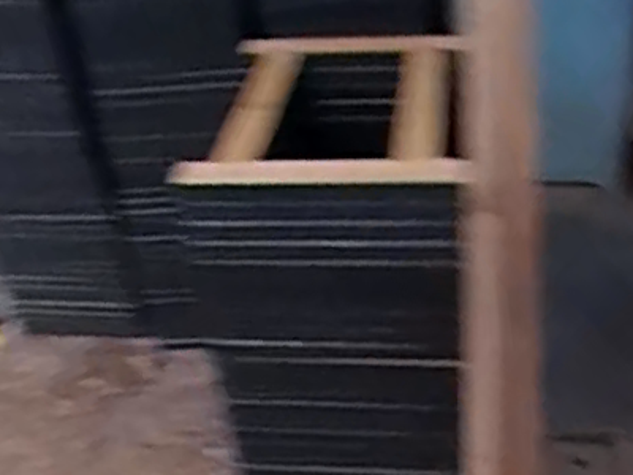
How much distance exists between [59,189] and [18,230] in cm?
14.0

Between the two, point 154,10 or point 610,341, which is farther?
point 610,341

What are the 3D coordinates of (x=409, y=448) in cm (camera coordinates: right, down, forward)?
(7.2, 16.5, 69.0)

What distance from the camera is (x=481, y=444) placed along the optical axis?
2.094ft

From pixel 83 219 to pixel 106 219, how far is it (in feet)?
0.130

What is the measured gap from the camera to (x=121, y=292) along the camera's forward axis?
1314 mm

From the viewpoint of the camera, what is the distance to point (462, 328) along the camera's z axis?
591 mm

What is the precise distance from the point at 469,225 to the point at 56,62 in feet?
2.314

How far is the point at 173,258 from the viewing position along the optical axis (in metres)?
1.193

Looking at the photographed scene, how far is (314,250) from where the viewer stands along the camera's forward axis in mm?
588

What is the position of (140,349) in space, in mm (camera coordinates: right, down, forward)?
(-259, 164, 1316)

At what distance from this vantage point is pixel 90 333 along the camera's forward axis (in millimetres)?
1380

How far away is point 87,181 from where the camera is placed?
116.7 cm

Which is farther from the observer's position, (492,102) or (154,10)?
(154,10)

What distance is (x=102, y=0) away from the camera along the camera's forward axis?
94.9 cm

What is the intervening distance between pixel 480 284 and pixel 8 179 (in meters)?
0.897

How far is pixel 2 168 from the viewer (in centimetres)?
126.4

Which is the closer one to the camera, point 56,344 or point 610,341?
point 56,344

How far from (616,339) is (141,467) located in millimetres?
1209

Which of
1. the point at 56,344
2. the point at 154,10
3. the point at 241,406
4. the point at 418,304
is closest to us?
the point at 418,304

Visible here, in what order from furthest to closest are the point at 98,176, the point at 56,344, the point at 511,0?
the point at 56,344 → the point at 98,176 → the point at 511,0

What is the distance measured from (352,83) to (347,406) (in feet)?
0.865

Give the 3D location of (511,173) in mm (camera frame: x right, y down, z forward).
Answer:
(113, -37, 508)
